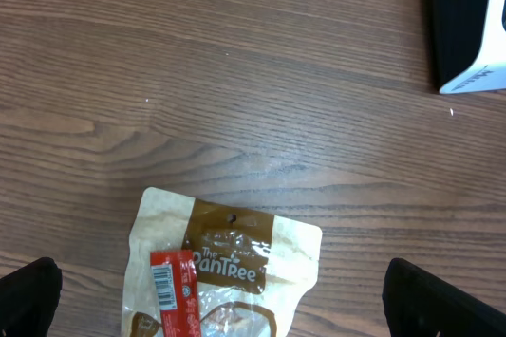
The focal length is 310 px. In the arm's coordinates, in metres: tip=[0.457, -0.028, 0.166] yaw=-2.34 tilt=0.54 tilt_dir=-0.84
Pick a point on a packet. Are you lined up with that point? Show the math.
Packet: pixel (253, 247)
Spot straight below the gripper: (208, 224)
Error right in the picture: about 0.036 m
Error up in the picture: about -0.018 m
Picture right, in the arm's axes = (cos(yaw), sin(yaw)) = (cos(-2.34), sin(-2.34)) = (-0.696, -0.718)
Picture up, in the arm's axes = (-sin(yaw), cos(yaw)) = (0.718, -0.696)
Move = error right * picture right + error up * picture up = 0.036 * (-0.696, -0.718) + (-0.018) * (0.718, -0.696) = (-0.038, -0.013) m
Goal = tip + move = (0.457, -0.028) + (-0.038, -0.013) = (0.419, -0.041) m
Length of the move = sqrt((-0.038)^2 + (-0.013)^2) = 0.040 m
Lined up (within 0.02 m)? 0.040 >= 0.02, so no
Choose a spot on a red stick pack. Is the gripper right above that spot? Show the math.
Red stick pack: pixel (173, 269)
Spot straight below the gripper: (208, 224)
Error right in the picture: about -0.026 m
Error up in the picture: about -0.032 m
Picture right, in the arm's axes = (cos(yaw), sin(yaw)) = (cos(-2.34), sin(-2.34)) = (-0.696, -0.718)
Picture up, in the arm's axes = (-sin(yaw), cos(yaw)) = (0.718, -0.696)
Move = error right * picture right + error up * picture up = -0.026 * (-0.696, -0.718) + (-0.032) * (0.718, -0.696) = (-0.005, 0.041) m
Goal = tip + move = (0.457, -0.028) + (-0.005, 0.041) = (0.452, 0.013) m
Length of the move = sqrt((-0.005)^2 + 0.041^2) = 0.041 m
Lined up (within 0.02 m)? 0.041 >= 0.02, so no
